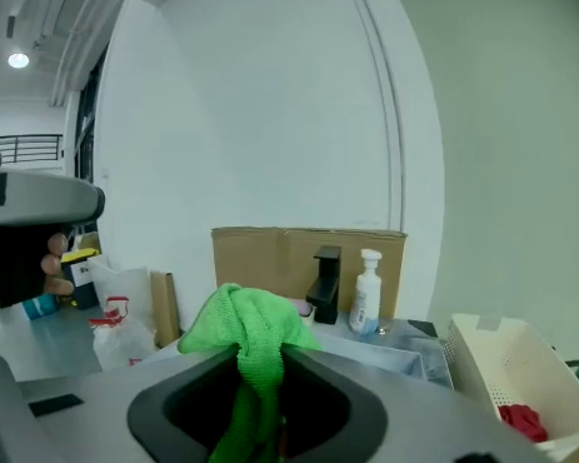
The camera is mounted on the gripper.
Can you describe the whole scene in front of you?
My gripper is holding a bright green cloth in an indoor space with pale walls. Ahead are a white pump bottle and a black faucet-like object in front of a brown cardboard panel, with a cream basket holding something red on the right. On the left, a hand is partly visible, along with plastic bags and other items farther back.

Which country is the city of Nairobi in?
Nairobi is in Kenya.

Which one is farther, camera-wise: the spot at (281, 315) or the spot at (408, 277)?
The spot at (408, 277), by depth.

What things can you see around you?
I can see a green cloth, a white pump bottle, a black faucet-like object, a piece of cardboard, a cream basket with a red item in it, plastic bags and part of a person's hand.

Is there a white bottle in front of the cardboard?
Yes, a white bottle stands in front of the cardboard.

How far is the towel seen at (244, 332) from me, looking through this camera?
Maybe 9.3 cm.

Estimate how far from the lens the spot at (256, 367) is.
8.5 cm or so.

